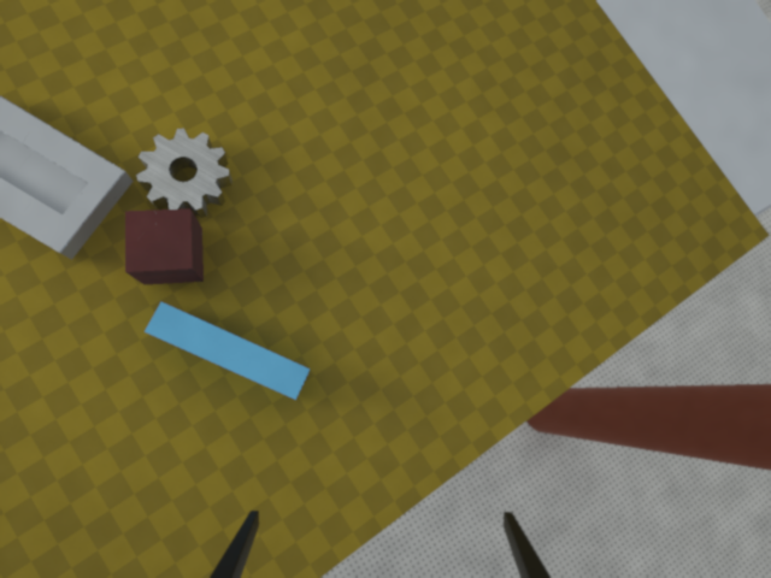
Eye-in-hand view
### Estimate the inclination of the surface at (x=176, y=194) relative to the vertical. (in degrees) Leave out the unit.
90

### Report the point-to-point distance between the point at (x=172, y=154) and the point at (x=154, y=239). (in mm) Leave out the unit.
48

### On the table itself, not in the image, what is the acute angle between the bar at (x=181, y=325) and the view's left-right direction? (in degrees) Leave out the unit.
24

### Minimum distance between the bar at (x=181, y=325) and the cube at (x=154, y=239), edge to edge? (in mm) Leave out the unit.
12

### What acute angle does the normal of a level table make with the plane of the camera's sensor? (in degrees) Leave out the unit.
76

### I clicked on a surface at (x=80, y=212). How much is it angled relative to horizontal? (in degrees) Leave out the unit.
1

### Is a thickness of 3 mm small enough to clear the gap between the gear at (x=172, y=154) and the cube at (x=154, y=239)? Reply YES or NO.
YES

